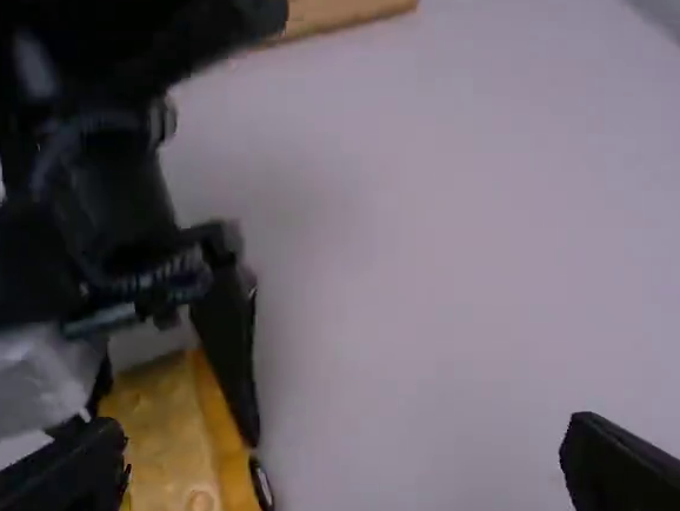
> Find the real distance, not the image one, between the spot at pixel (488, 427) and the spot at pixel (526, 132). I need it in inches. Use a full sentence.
The 3D distance between the spot at pixel (488, 427) and the spot at pixel (526, 132) comes to 8.4 inches.
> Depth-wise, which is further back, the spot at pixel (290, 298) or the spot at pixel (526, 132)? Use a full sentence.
Measured from the camera, the farther of the spot at pixel (290, 298) and the spot at pixel (526, 132) is the spot at pixel (526, 132).
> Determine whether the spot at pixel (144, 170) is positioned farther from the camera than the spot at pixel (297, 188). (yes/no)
no
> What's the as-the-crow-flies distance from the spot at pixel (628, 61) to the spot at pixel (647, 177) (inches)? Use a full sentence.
The distance separating the spot at pixel (628, 61) and the spot at pixel (647, 177) is roughly 5.0 inches.
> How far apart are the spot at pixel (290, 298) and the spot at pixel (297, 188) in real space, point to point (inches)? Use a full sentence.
The actual distance between the spot at pixel (290, 298) and the spot at pixel (297, 188) is close to 3.3 inches.
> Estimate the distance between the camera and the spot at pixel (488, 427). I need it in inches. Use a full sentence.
The distance from the camera to the spot at pixel (488, 427) comes out to 8.6 inches.
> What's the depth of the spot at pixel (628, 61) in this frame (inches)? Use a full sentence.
The spot at pixel (628, 61) is at a depth of 14.5 inches.
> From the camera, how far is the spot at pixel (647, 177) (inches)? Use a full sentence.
From the look of it, the spot at pixel (647, 177) is 11.9 inches from the camera.
